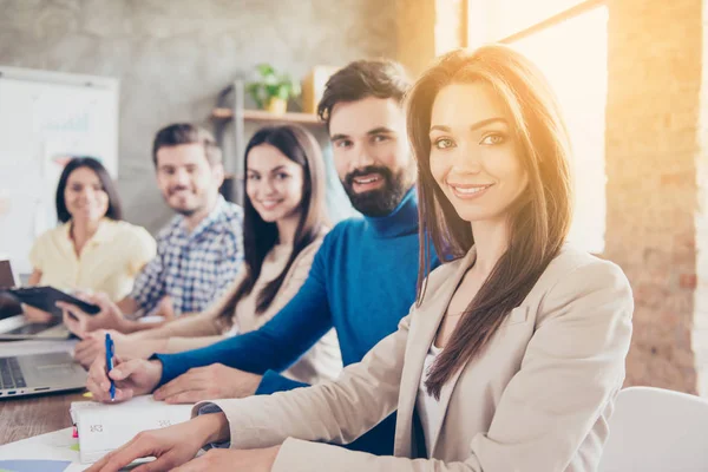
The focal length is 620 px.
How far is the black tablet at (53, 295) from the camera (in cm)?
213.5
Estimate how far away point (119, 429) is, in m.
1.109
